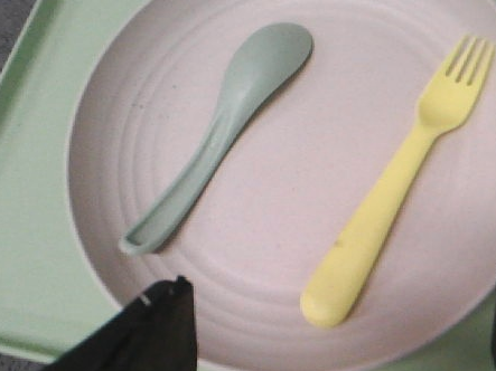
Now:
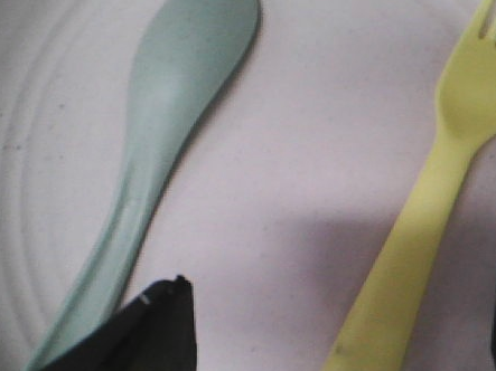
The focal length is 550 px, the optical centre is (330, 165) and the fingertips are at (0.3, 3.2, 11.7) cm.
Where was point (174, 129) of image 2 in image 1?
[247, 105]
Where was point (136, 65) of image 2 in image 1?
[228, 68]
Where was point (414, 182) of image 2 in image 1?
[397, 149]
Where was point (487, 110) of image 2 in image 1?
[447, 115]
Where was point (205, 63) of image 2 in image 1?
[274, 69]
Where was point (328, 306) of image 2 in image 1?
[331, 224]
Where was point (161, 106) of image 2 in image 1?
[242, 91]
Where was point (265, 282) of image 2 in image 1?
[292, 204]
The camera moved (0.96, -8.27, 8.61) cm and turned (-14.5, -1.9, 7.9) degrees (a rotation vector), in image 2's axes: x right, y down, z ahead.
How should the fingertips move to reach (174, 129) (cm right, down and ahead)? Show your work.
Same point in image 1: (247, 105)
Lens distortion: small
Corrected for the turn = (247, 105) rotated by (14.5, 1.9, -7.9) degrees = (243, -30)
Parallax in y = -30 - 129 = -159 px
Pixels from centre = -30 - 165 = -195 px
Depth = (focal length × move down - pixels from centre × move ahead) / parallax = (550 × (-8.27) - (-195) × 8.61) / (-159) = (-4548.5 - (-1678.95)) / (-159) = -2869.55 / (-159) = 18.0 cm
Right of the camera = (x - centre x) × depth / focal length = (174 - 330) × 18.0 / 550 = -5.1 cm
Down from the camera = (y - centre y) × depth / focal length = (129 - 165) × 18.0 / 550 = -1.2 cm
From the fingertips = (right, down, depth) - fingertips = (-5.1, -1.2, 18.0) - (0.3, 3.2, 11.7) = (-5.4, -4.4, 6.3) cm
Is that point where the fingertips would close? no
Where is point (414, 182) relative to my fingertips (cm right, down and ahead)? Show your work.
Same point in image 1: (397, 149)
Lens distortion: small
Corrected for the turn = (397, 149) rotated by (14.5, 1.9, -7.9) degrees = (406, -5)
Parallax in y = -5 - 182 = -187 px
Pixels from centre = -5 - 165 = -170 px
Depth = (focal length × move down - pixels from centre × move ahead) / parallax = (550 × (-8.27) - (-170) × 8.61) / (-187) = (-4548.5 - (-1463.7)) / (-187) = -3084.8 / (-187) = 16.5 cm
Right of the camera = (x - centre x) × depth / focal length = (414 - 330) × 16.5 / 550 = 2.5 cm
Down from the camera = (y - centre y) × depth / focal length = (182 - 165) × 16.5 / 550 = 0.5 cm
From the fingertips = (right, down, depth) - fingertips = (2.5, 0.5, 16.5) - (0.3, 3.2, 11.7) = (2.2, -2.7, 4.8) cm
Is that point where the fingertips would close? no
